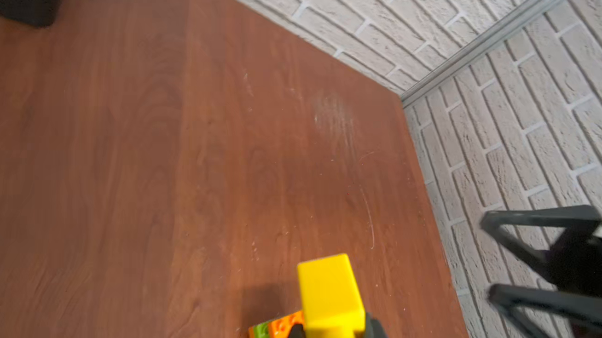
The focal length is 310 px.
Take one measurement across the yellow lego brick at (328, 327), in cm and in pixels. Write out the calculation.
Real size: about 1.4 cm
Endpoints: (304, 331), (364, 323)
Size in pixels = sqrt((364 - 304)^2 + (331 - 323)^2) = 61 px
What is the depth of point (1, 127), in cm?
28.1
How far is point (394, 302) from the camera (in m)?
0.52
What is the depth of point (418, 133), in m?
0.86
